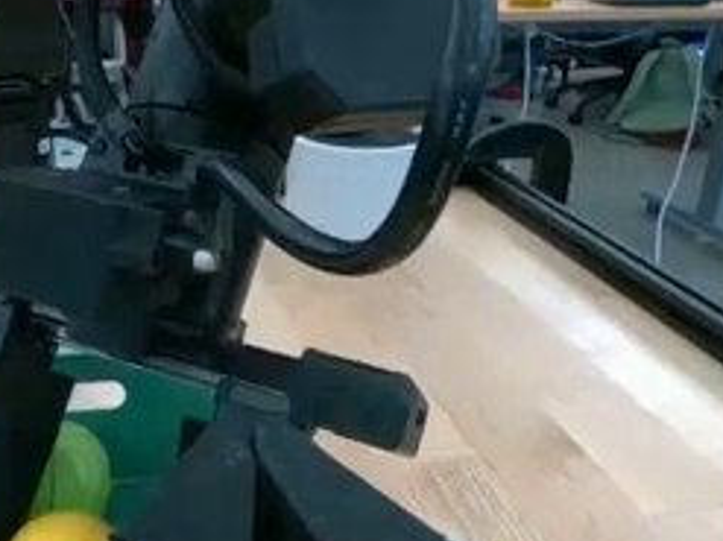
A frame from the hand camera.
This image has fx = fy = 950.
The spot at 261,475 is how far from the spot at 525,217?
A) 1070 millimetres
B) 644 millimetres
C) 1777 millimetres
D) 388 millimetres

B)

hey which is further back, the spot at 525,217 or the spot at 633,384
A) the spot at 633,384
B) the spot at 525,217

B)

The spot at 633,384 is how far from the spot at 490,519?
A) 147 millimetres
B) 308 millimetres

A)

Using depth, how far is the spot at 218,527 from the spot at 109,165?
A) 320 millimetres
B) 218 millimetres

B)

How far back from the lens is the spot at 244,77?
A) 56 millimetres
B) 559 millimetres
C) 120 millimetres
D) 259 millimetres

D)

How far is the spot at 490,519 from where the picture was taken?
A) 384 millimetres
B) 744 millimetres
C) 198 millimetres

A)

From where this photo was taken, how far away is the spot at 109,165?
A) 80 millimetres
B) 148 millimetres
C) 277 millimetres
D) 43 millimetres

C)

